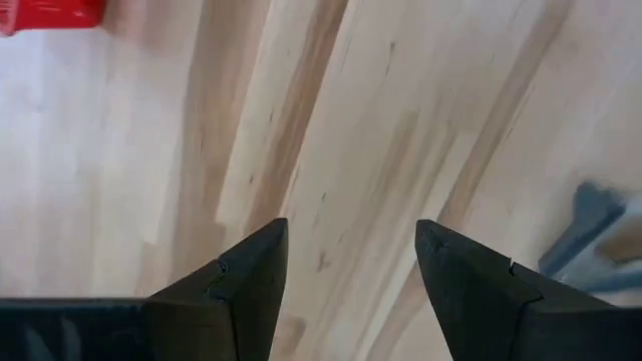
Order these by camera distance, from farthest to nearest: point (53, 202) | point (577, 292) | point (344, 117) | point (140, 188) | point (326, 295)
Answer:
point (53, 202) > point (140, 188) > point (326, 295) > point (344, 117) > point (577, 292)

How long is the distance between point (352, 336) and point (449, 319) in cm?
15.3

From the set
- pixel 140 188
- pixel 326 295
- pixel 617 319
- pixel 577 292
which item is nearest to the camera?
pixel 617 319

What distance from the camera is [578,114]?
155 mm

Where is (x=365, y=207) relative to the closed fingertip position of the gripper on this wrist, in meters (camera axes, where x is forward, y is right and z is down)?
(0.088, 0.015, -0.005)

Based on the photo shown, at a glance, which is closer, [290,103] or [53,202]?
[290,103]

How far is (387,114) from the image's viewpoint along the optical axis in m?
0.181

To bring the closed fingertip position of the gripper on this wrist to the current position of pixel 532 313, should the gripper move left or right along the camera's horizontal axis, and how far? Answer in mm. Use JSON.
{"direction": "right", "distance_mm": 26}

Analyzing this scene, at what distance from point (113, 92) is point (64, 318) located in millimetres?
251

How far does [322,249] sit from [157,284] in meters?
0.151

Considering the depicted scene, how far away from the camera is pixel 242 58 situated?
20.0 centimetres

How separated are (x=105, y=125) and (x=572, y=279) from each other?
1.031 ft

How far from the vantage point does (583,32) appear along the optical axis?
147mm

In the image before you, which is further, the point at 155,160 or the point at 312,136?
the point at 155,160

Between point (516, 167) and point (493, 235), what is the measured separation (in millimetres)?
39

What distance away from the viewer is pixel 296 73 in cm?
19.2

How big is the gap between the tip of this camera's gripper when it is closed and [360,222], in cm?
9.2

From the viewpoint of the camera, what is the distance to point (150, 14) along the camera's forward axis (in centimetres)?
21.2

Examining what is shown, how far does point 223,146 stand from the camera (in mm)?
217

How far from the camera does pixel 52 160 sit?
271 mm

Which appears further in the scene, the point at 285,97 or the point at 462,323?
the point at 285,97

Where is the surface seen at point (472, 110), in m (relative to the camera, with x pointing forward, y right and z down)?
(0.168, 0.078, -0.038)

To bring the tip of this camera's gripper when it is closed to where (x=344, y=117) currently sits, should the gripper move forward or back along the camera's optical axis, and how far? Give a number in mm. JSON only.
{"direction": "forward", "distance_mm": 79}

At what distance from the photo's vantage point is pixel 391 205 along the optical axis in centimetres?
19.2

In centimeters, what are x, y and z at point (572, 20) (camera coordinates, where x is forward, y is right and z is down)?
(14.8, 11.4, -7.5)

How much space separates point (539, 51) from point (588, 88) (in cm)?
2.8

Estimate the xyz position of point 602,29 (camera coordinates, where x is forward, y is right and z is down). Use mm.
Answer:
(145, 126, -70)
